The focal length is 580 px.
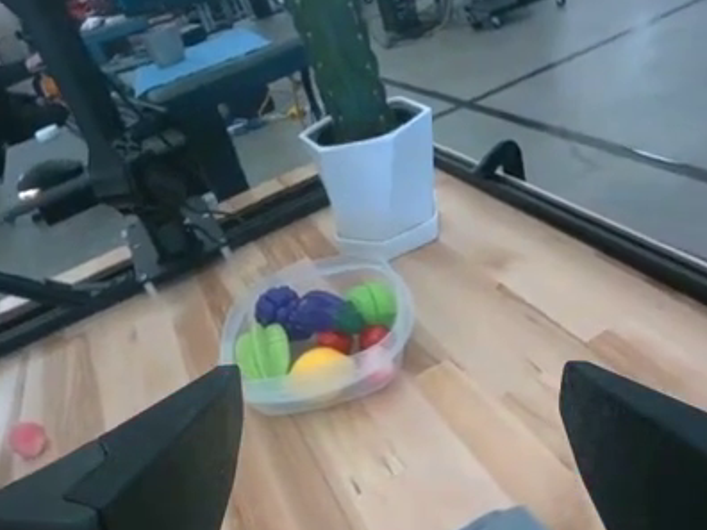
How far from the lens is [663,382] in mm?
408

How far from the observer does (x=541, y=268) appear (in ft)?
1.831

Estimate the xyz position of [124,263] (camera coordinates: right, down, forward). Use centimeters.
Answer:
(-32.0, -0.2, 80.2)

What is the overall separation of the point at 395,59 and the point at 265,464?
15.413 ft

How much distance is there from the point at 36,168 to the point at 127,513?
3.758ft

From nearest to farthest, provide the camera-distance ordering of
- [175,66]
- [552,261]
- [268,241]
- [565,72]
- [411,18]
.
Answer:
[552,261] → [268,241] → [175,66] → [565,72] → [411,18]

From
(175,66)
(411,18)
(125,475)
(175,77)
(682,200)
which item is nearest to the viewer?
(125,475)

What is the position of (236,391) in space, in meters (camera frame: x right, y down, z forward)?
(-0.020, 0.022, 0.100)

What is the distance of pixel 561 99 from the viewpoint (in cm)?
314.4

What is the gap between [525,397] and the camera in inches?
17.05

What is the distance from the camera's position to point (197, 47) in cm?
136.6

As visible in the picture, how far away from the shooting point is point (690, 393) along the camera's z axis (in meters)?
0.395

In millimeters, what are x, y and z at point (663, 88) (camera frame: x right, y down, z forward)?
(1542, -878, 2901)

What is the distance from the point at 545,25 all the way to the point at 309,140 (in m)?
4.343

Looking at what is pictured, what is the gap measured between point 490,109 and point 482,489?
10.449ft

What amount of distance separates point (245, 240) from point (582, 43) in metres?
3.699

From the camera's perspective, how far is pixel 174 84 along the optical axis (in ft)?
3.564

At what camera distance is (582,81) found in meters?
3.270

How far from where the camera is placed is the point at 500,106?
3286 mm

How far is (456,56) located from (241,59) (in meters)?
3.591

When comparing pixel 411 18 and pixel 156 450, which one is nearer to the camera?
pixel 156 450

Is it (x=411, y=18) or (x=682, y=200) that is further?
(x=411, y=18)

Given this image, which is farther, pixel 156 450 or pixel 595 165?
pixel 595 165
